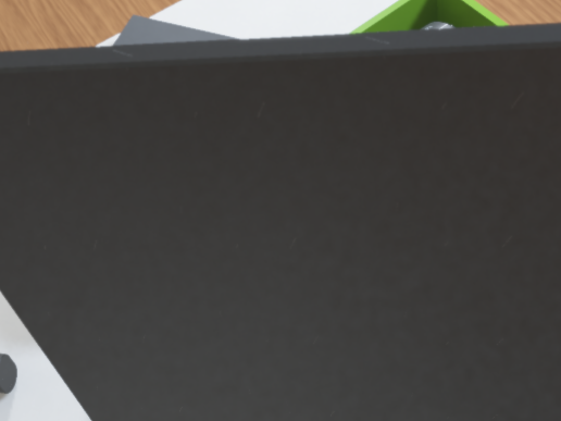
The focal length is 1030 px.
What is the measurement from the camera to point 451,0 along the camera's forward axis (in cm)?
82.2

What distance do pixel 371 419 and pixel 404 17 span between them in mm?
468

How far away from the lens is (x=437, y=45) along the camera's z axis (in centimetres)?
24.9

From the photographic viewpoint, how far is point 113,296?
361 millimetres

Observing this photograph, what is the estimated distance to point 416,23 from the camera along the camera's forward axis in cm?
84.3

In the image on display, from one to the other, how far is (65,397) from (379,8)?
1.528 ft

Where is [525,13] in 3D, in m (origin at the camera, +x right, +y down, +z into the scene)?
(0.498, -0.400, 2.136)

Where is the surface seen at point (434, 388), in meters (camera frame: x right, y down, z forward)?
(0.059, 0.069, 0.402)

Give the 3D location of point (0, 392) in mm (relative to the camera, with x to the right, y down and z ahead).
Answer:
(-217, 141, 791)

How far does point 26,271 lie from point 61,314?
3.1 centimetres

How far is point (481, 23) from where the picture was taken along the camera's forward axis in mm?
806

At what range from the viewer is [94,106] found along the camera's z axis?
0.275 m

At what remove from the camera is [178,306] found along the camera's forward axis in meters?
0.364

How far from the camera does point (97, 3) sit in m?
2.339

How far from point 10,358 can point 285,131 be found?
0.574m

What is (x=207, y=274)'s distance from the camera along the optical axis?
1.128ft

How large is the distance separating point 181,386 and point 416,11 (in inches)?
19.52
